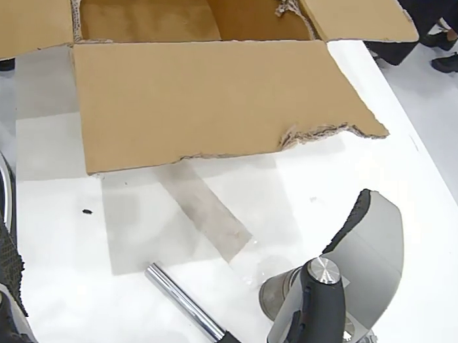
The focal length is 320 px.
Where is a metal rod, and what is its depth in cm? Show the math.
Location: (159, 278)
Edges: (148, 267), (222, 338)
Size in pixels = sqrt((222 - 148)^2 + (338 - 267)^2) = 103 px
Actual size ≈ 10.4 cm
Distance = focal length * actual size / size in pixels = 320 * 10.4 / 103 = 32.3 cm
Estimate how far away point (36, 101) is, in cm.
40.5
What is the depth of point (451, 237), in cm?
42.2
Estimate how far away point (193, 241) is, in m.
0.361
